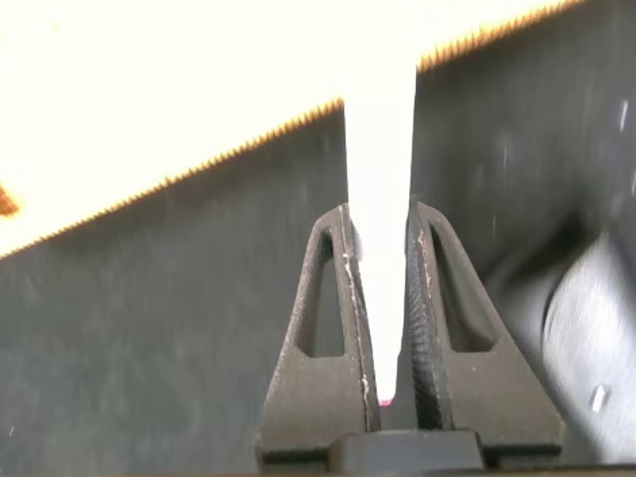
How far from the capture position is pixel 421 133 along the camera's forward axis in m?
0.230

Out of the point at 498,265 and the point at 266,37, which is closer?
the point at 266,37

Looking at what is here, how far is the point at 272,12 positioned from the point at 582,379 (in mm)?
248

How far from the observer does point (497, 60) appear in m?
0.219

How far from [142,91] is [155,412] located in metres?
0.197

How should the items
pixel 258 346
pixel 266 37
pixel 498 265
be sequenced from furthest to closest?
pixel 258 346
pixel 498 265
pixel 266 37

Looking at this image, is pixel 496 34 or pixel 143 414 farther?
pixel 143 414

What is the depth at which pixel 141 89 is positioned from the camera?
8.83 inches

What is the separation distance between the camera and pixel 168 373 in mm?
277

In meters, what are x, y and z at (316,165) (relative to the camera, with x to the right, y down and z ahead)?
(0.000, -0.040, 0.238)

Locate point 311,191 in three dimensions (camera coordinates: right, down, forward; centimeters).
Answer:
(-0.3, -2.6, 24.2)

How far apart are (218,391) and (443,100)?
21.9 centimetres

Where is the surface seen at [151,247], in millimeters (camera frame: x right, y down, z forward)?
(-95, 5, 256)

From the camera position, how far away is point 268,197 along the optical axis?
0.802 ft

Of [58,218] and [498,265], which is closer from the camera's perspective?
[58,218]

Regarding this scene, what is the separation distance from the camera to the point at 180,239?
10.00 inches

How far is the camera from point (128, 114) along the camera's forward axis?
228 mm

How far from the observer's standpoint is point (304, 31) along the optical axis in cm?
21.4

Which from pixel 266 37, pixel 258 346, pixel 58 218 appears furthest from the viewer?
pixel 258 346

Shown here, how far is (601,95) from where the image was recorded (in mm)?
220

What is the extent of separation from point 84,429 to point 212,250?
154mm

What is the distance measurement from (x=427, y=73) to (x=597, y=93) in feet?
0.298

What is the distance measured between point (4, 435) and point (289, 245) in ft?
0.760
